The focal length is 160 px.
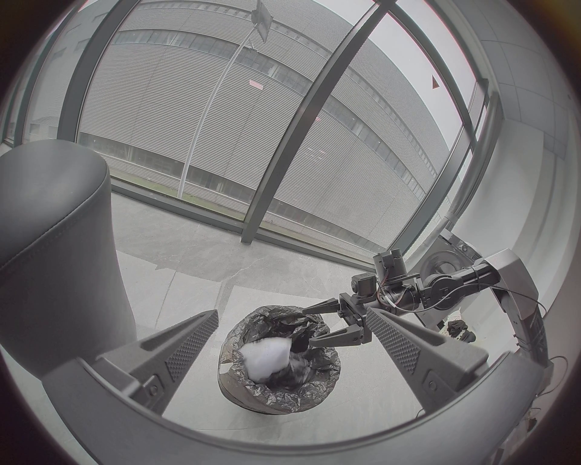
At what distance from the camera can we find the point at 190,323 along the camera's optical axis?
0.227 feet

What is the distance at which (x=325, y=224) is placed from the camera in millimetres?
1157

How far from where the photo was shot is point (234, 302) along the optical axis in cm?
57.0

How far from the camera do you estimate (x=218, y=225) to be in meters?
0.901

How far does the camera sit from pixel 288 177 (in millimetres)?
902

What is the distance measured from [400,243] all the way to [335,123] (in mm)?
1340

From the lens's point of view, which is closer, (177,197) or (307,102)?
(307,102)

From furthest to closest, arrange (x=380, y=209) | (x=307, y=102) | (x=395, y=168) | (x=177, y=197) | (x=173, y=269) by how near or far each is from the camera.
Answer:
1. (x=380, y=209)
2. (x=395, y=168)
3. (x=177, y=197)
4. (x=307, y=102)
5. (x=173, y=269)

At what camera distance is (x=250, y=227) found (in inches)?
35.31

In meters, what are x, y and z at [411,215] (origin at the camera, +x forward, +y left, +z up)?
(1.372, -1.252, 0.179)

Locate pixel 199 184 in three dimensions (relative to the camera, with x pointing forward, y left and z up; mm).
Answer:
(817, 532, 281)

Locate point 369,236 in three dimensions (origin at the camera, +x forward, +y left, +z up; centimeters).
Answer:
(135.5, -73.4, -3.1)

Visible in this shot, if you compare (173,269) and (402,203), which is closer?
(173,269)

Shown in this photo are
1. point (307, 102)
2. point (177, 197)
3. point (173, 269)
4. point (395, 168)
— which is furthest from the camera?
point (395, 168)

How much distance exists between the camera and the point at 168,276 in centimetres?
49.5

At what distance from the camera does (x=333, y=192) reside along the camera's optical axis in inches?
40.30

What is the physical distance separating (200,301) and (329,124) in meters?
1.069

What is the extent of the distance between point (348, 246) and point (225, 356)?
1.294 m

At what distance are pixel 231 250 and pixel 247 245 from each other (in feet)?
0.417

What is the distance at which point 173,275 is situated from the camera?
1.681ft

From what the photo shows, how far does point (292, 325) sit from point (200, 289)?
0.395 meters

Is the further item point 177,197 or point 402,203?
point 402,203

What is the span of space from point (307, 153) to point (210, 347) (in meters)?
1.000
